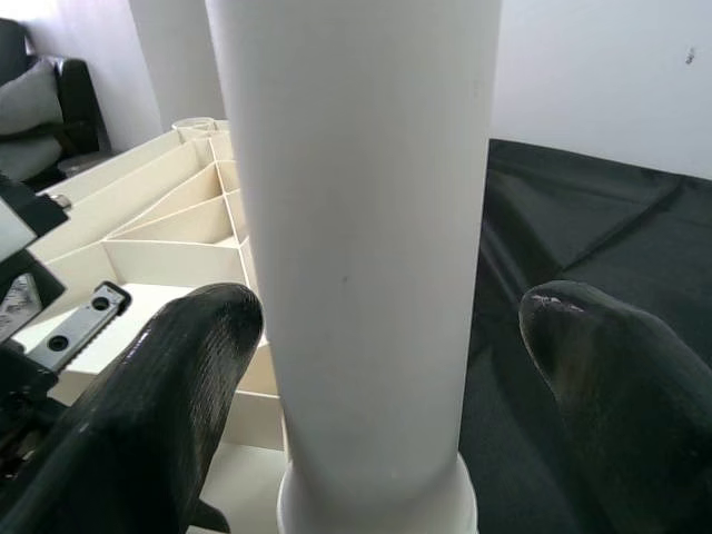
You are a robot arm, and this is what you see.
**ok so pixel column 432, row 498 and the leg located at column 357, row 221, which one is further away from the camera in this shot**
Pixel column 432, row 498

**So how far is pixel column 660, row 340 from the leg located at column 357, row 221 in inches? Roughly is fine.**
2 in

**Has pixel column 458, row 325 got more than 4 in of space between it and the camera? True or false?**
False

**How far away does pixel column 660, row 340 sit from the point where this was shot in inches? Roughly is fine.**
3 in

